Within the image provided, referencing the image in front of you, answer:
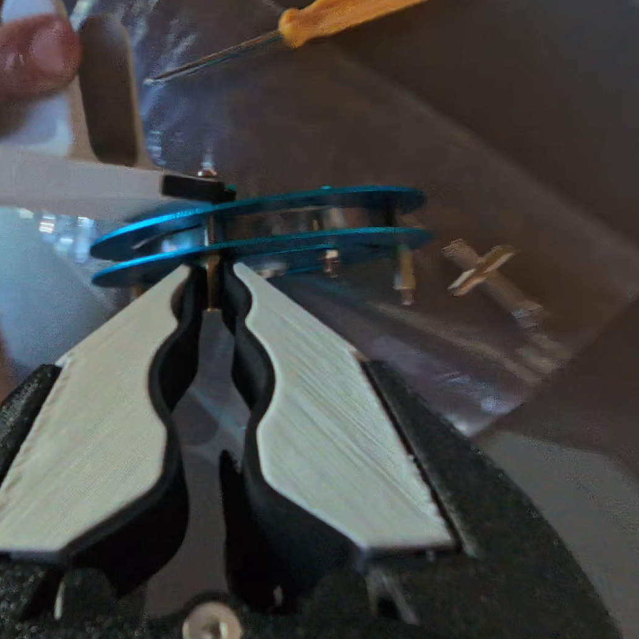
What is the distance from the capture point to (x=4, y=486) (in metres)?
0.063

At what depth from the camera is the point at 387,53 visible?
9.62 inches

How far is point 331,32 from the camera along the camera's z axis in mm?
243

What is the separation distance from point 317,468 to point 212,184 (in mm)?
88

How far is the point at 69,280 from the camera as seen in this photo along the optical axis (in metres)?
0.257

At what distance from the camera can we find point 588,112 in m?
0.232

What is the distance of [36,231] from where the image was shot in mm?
262

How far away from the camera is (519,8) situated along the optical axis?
239 millimetres

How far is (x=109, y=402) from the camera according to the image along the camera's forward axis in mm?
80

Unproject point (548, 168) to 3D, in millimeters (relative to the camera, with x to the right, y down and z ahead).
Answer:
(91, -64, 232)

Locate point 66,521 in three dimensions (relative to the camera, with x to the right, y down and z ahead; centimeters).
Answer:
(-3.4, 2.7, 6.1)

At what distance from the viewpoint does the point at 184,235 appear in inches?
5.42

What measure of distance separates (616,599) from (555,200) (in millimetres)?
157

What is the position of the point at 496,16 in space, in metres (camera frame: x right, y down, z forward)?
(0.074, -0.135, 0.240)
